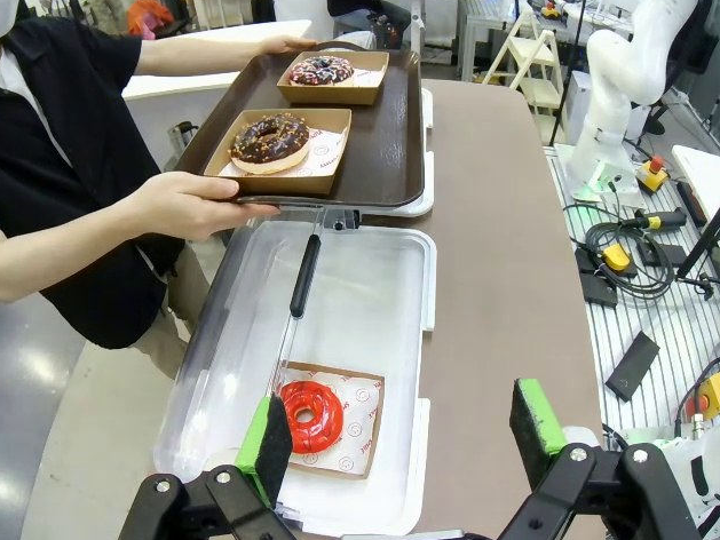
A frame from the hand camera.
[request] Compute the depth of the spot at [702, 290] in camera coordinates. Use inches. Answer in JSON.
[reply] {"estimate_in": 29.6}
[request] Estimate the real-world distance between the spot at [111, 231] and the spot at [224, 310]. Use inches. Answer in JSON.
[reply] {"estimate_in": 8.9}
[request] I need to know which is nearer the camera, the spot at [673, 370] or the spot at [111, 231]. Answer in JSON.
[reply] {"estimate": "spot at [111, 231]"}
